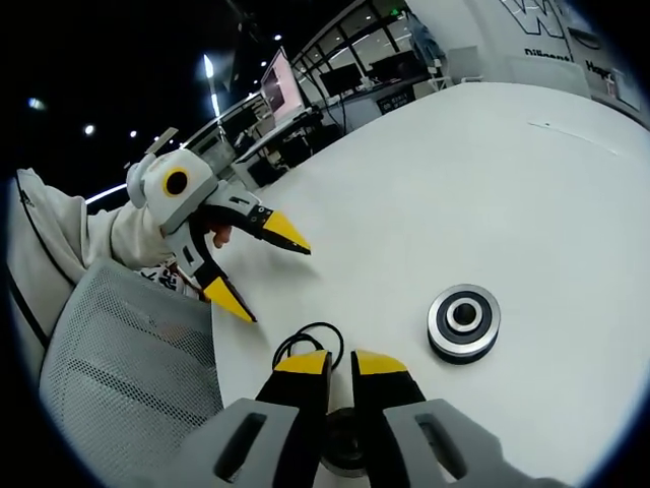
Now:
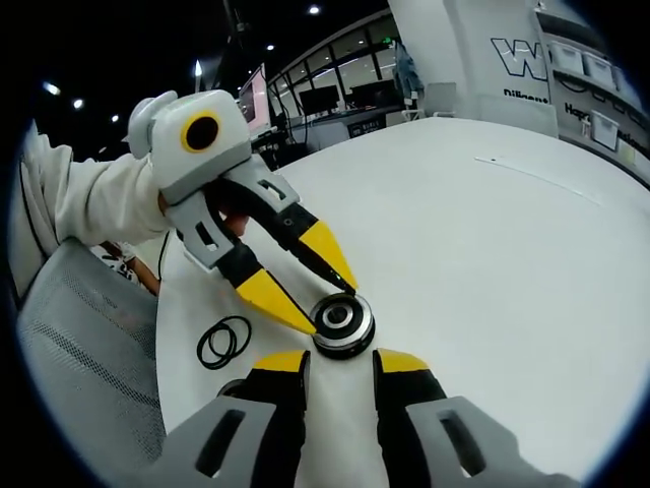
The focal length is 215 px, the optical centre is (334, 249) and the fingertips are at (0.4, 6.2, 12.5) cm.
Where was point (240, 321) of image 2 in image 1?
[324, 328]
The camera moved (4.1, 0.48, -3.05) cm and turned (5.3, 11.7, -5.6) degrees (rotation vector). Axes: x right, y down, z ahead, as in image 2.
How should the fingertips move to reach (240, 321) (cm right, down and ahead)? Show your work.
Match in image 1: (324, 328)
Lens distortion: too large to triangulate
Depth ~ 16.9 cm
Right of the camera ~ -8.3 cm
Down from the camera ~ 6.3 cm
Offset = (right, down, depth) - fingertips = (-8.3, 6.3, 16.9) - (0.4, 6.2, 12.5) = (-8.7, 0.1, 4.4) cm
Between the fingers? no
